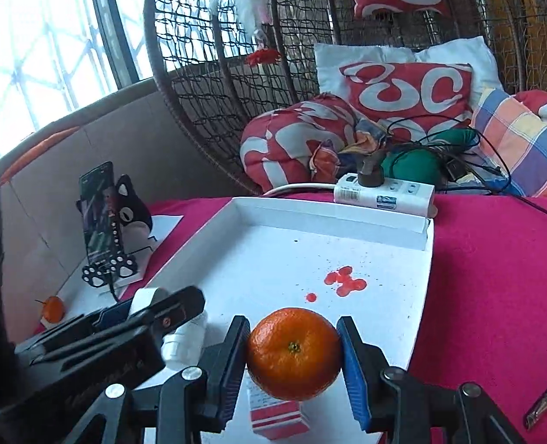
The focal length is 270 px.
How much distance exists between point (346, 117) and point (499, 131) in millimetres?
355

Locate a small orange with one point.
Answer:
(53, 307)

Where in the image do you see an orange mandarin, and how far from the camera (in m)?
(294, 353), 0.090 m

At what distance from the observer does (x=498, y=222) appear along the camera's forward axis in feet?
0.781

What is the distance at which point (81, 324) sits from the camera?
13.4 centimetres

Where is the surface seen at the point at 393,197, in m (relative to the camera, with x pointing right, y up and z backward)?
(0.139, 0.031, -0.289)

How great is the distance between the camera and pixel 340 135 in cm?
50.5

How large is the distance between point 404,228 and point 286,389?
0.701 ft

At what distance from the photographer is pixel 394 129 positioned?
60.8cm

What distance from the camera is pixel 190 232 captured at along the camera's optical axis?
1.323 feet

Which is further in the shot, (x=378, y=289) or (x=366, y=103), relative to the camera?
(x=366, y=103)

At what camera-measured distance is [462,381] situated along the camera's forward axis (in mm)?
131

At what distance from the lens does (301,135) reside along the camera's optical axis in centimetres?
44.0

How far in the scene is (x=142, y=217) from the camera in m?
0.390

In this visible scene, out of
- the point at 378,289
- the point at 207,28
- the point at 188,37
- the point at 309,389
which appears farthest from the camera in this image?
the point at 207,28

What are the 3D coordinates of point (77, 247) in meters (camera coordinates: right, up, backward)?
(-0.396, -0.038, -0.434)

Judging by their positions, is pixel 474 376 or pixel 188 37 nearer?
pixel 474 376

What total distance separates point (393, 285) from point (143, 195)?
574 millimetres

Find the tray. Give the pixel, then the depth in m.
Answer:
(339, 219), 0.289 m

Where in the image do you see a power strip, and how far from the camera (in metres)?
(384, 195), 0.296 metres

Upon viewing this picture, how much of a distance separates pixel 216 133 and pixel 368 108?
39.3cm

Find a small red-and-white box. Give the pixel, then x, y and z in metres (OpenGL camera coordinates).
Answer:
(279,417), at (0.002, -0.116, -0.130)
